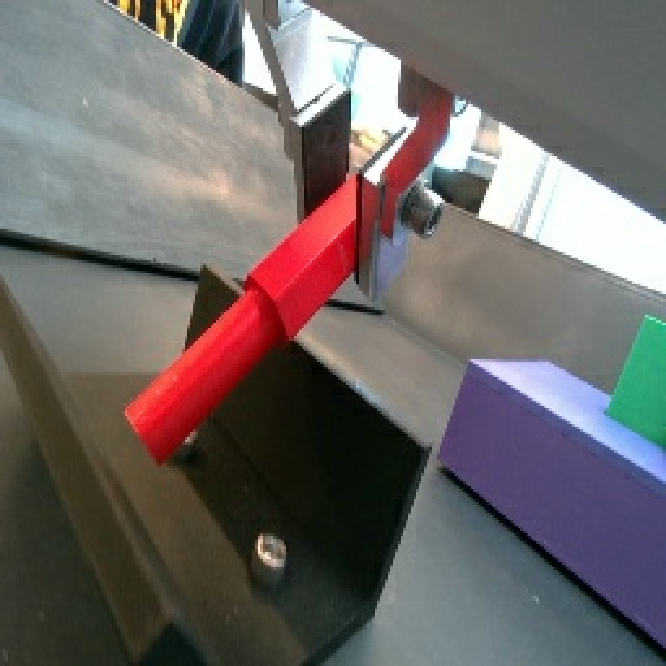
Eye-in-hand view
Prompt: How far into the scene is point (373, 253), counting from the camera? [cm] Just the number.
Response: 13.1

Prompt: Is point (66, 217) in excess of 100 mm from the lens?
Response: Yes.

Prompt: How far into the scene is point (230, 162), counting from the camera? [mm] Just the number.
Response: 432

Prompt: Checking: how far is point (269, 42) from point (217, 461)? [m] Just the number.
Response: 0.107

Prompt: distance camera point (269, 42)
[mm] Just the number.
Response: 117

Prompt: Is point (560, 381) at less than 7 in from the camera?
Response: No.

